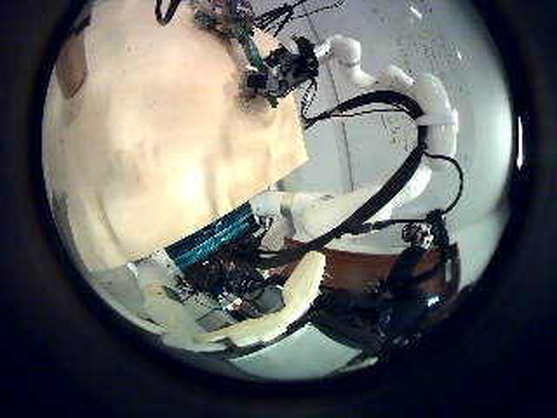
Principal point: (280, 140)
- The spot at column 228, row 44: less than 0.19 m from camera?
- no
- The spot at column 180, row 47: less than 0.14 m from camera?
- no
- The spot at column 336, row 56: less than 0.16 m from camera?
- no
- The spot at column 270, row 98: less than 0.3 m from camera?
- no
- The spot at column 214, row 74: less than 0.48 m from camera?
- yes
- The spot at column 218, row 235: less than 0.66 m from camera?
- yes
